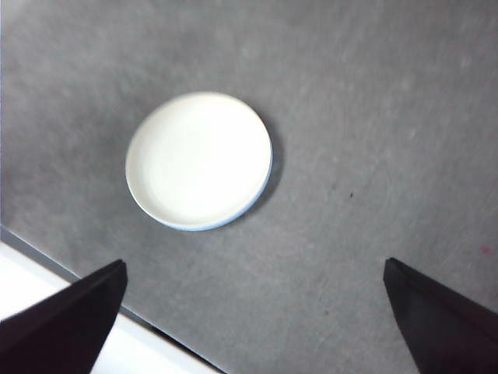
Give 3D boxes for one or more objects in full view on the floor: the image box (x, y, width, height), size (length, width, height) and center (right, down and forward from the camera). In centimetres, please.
- white plate: [125, 92, 147, 139], [21.0, 20.2, 2.2], [-7.3, -4.0, 50.3] cm

